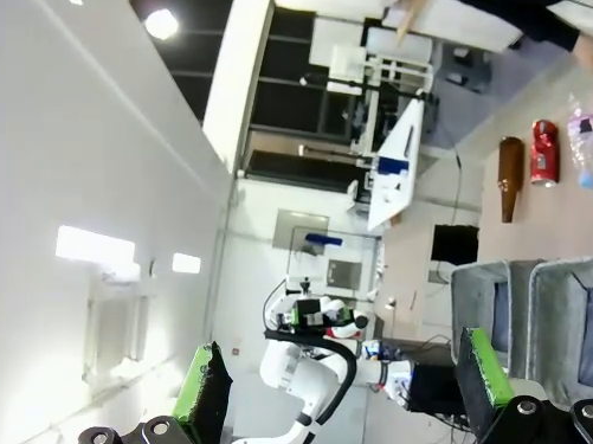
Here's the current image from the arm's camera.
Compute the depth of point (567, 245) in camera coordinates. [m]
0.661 m
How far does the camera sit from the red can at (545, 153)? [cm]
72.2 cm
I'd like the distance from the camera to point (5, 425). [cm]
146.4 cm
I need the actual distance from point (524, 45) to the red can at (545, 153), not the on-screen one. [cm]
226.9 cm
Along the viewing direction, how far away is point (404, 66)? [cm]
438.3 cm
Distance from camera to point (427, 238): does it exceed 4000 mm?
no
